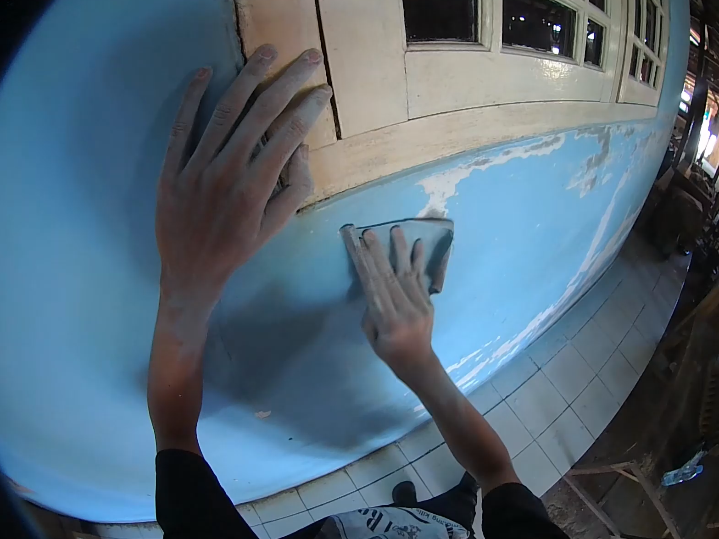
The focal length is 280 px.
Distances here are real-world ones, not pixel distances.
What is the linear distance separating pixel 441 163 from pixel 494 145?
7.7cm

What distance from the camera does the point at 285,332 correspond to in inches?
12.03

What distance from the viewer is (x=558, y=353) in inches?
52.85

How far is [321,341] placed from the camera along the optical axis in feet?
1.147

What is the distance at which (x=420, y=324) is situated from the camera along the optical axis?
10.01 inches

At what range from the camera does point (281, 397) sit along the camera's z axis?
1.320 ft

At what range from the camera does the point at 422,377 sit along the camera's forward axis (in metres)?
0.289

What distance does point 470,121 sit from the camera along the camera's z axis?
0.231 metres

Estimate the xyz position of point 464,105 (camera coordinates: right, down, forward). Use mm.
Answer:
(90, -150, 210)

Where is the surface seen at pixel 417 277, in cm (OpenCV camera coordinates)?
(6.2, 0.8, 29.6)

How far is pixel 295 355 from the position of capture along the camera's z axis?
345 mm

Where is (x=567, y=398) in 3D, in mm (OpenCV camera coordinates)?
(1155, 737, 1151)

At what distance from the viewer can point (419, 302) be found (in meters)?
0.265

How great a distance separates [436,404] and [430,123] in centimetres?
30.0

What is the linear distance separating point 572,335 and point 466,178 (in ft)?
5.782
